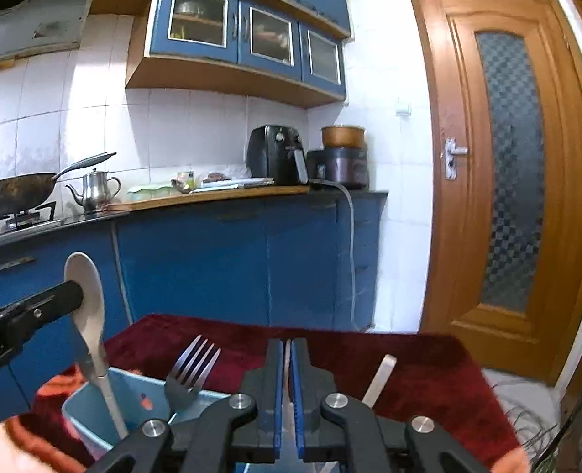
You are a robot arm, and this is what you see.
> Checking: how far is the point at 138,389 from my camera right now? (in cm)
15.7 cm
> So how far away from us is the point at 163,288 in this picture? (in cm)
66.8 cm
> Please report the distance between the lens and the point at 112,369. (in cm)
15.9 cm
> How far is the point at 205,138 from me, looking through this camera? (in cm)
122.4 cm
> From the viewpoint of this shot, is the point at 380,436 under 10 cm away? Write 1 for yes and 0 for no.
1
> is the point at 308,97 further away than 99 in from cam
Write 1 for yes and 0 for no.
0
